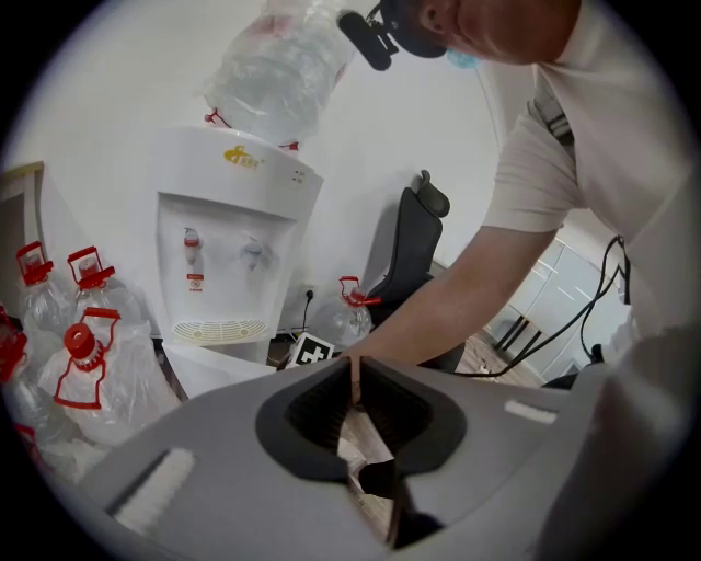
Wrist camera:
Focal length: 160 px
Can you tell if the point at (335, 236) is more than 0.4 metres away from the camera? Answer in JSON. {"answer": true}
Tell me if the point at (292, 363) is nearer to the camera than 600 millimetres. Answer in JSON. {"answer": true}
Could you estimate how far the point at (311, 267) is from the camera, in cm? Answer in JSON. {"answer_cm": 74.8}
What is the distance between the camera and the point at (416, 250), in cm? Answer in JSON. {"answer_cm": 87.2}
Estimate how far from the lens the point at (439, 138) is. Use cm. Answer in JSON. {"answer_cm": 70.7}
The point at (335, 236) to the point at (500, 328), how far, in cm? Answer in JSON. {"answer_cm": 333.3}
